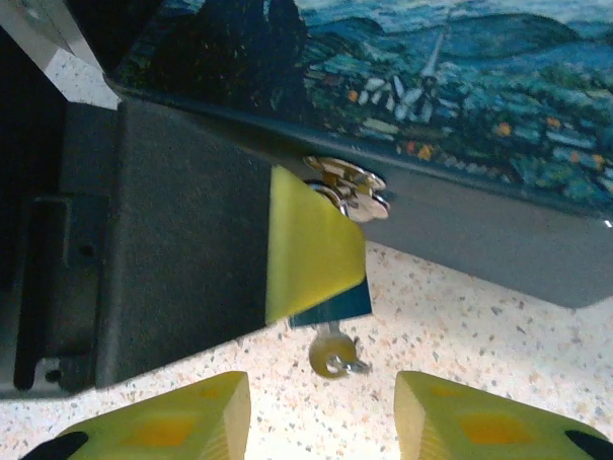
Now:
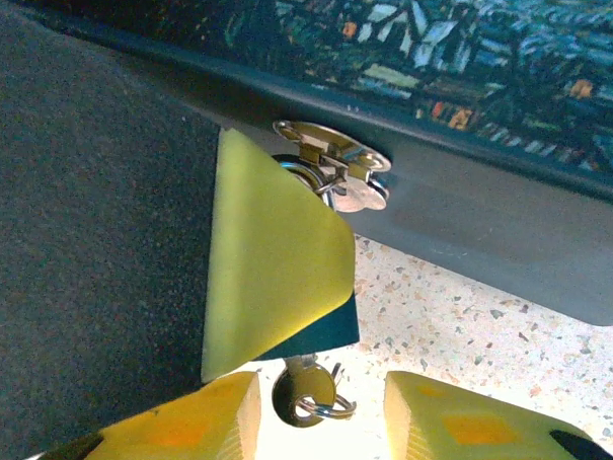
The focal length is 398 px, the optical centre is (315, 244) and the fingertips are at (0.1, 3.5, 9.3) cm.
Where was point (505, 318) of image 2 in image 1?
[504, 314]
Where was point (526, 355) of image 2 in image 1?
[524, 345]
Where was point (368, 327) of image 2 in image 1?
[386, 325]
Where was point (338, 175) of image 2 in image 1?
[352, 193]
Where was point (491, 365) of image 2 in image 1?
[494, 355]
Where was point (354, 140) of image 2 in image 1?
[359, 168]
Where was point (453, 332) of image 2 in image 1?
[460, 328]
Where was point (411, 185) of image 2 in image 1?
[402, 199]
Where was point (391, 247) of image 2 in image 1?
[400, 252]
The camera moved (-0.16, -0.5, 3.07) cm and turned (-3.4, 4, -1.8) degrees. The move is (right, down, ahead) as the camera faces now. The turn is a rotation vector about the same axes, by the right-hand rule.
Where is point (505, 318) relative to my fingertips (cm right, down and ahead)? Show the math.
Match in image 1: (504, 314)
Lens distortion: small
Corrected for the turn = (504, 314) rotated by (3.4, -4, 1.8) degrees = (468, 293)
Disparity in x = 468 - 505 = -37 px
Pixels from centre = 468 - 315 = 153 px
Depth = (focal length * move right - pixels from centre * move ahead) / disparity = (398 * (-0.16) - 153 * 3.07) / (-37) = (-63.68 - 469.71) / (-37) = -533.39 / (-37) = 14.4 cm
Right of the camera = (x - centre x) * depth / focal length = (505 - 315) * 14.4 / 398 = 6.9 cm
Down from the camera = (y - centre y) * depth / focal length = (318 - 244) * 14.4 / 398 = 2.7 cm
Offset = (right, down, depth) - fingertips = (6.9, 2.7, 14.4) - (0.1, 3.5, 9.3) = (6.8, -0.8, 5.1) cm
Would closing now pinch that exact spot? no
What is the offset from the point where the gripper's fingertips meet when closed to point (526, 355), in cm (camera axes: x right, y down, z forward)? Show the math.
Match in image 1: (524, 345)
Lens distortion: small
Corrected for the turn = (524, 345) rotated by (3.4, -4, 1.8) degrees = (485, 323)
Disparity in x = 485 - 526 = -41 px
Pixels from centre = 485 - 315 = 170 px
Depth = (focal length * move right - pixels from centre * move ahead) / disparity = (398 * (-0.16) - 170 * 3.07) / (-41) = (-63.68 - 521.9) / (-41) = -585.58 / (-41) = 14.3 cm
Right of the camera = (x - centre x) * depth / focal length = (526 - 315) * 14.3 / 398 = 7.6 cm
Down from the camera = (y - centre y) * depth / focal length = (355 - 244) * 14.3 / 398 = 4.0 cm
Offset = (right, down, depth) - fingertips = (7.6, 4.0, 14.3) - (0.1, 3.5, 9.3) = (7.5, 0.5, 5.0) cm
Would closing now pinch that exact spot? no
